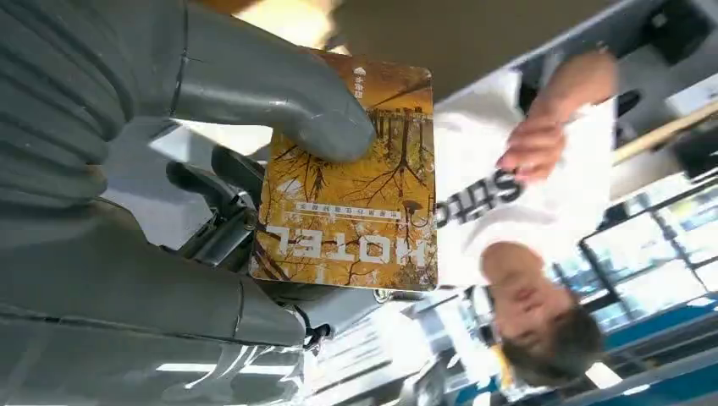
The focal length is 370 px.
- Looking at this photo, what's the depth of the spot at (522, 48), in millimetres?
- About 282 millimetres
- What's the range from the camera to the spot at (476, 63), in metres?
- About 0.30 metres
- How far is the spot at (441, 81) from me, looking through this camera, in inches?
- About 12 inches
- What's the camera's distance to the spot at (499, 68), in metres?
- About 0.28 metres
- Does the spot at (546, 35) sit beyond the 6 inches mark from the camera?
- Yes
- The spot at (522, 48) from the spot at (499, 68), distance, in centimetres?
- About 2 centimetres
